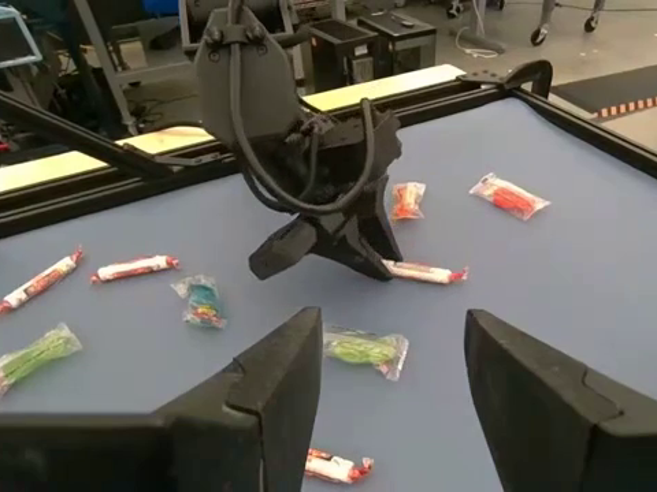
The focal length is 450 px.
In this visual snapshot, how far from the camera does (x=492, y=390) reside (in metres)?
0.087

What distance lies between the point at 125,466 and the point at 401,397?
28.7 cm

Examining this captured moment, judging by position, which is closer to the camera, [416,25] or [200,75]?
[200,75]

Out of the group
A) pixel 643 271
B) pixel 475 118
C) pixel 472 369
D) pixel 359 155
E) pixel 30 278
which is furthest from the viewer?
pixel 475 118

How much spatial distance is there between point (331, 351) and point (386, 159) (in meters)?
0.147

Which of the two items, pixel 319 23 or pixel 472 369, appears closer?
pixel 472 369

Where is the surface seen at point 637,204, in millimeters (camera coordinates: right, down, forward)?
(317, -43, 433)

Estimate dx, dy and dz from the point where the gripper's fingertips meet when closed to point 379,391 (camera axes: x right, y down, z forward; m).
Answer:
(0.019, 0.083, 0.199)

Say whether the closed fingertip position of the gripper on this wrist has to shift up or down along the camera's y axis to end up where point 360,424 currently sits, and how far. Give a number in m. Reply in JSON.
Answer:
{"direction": "down", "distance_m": 0.099}

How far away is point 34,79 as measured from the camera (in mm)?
2254

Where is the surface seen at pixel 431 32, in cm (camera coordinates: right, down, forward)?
(50.1, -103.3, 210.7)

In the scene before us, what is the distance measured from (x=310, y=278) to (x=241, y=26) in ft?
0.700

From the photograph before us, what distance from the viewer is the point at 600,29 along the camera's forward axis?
10.902 ft

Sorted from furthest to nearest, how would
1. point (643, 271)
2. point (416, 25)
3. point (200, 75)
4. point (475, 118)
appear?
point (416, 25) > point (475, 118) > point (643, 271) > point (200, 75)

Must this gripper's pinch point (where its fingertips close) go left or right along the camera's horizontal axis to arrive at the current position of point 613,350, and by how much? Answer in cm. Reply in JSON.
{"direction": "right", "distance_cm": 19.1}

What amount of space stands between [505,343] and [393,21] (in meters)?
2.477

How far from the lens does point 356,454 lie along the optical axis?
275 mm

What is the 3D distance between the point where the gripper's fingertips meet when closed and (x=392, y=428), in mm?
205

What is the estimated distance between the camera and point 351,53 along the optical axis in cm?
211.5

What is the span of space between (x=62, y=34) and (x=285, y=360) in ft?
8.592

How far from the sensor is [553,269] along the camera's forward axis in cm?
37.7

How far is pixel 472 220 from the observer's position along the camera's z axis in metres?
0.438

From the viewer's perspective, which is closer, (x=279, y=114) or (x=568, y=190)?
(x=279, y=114)

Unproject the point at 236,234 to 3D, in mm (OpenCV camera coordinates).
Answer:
(-93, -12, 459)

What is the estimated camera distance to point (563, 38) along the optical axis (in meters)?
3.215

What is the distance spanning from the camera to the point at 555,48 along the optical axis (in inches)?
121.58

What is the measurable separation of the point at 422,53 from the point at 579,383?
2.343 metres
